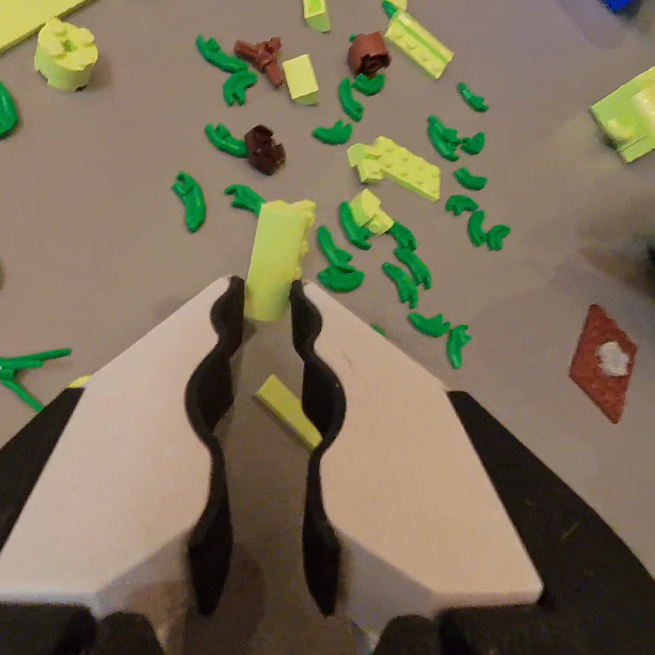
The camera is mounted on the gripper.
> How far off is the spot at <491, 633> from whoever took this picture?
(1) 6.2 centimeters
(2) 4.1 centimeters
(1) 6.2 centimeters
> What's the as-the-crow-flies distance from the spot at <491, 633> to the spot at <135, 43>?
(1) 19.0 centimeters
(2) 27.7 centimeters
(1) 19.0 centimeters
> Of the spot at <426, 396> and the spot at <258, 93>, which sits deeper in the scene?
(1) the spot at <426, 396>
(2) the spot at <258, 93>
(2) the spot at <258, 93>
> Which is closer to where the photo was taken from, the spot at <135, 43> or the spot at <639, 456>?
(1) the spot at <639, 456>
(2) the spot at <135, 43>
(2) the spot at <135, 43>
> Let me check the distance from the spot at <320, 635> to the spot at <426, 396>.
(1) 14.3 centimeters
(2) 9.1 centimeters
(2) 9.1 centimeters
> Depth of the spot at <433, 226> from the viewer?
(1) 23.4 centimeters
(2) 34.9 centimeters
(1) 23.4 centimeters
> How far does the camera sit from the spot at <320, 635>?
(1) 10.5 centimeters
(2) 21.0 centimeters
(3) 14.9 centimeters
(3) 14.9 centimeters
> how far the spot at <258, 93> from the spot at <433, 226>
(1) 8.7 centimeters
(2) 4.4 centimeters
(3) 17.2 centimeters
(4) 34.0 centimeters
(1) 8.7 centimeters
